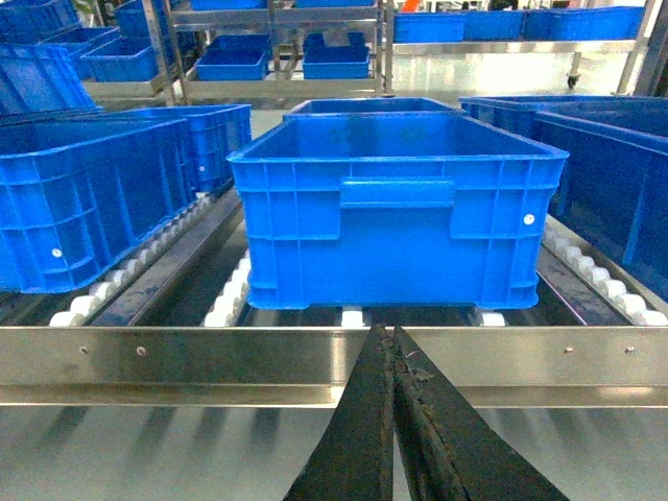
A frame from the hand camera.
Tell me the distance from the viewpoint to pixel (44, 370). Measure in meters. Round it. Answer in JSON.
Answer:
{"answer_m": 0.42}
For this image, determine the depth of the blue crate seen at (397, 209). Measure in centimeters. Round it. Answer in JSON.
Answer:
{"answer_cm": 40}
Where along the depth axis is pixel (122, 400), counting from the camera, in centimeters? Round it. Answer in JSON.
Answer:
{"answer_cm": 44}
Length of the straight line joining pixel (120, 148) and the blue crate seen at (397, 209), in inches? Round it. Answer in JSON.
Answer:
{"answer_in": 16}
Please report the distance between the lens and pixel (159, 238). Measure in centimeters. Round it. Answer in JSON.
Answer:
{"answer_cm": 69}
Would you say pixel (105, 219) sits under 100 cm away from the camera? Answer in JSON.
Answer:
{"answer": true}
